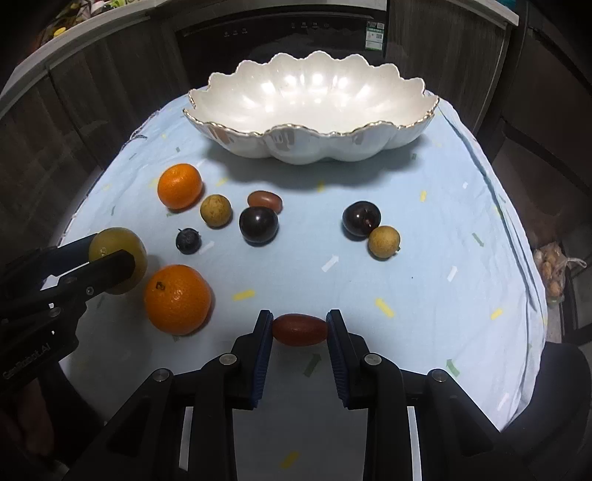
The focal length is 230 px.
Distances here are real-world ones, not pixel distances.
The direct distance between the point at (450, 369) and the point at (384, 127) works out to 17.0 centimetres.
Comparing how far the point at (384, 127) and the point at (450, 369) are from the camera, the farther is the point at (384, 127).
Of the two, the point at (229, 321) and the point at (336, 234), the one nearest the camera is the point at (229, 321).
In this image, the depth of the point at (244, 111) is roughly 26.2 centimetres.
Along the camera's viewing axis, the point at (346, 442) is 9.9 centimetres out.
From the viewpoint of this photo, the point at (467, 231) is 16.1 centimetres away.
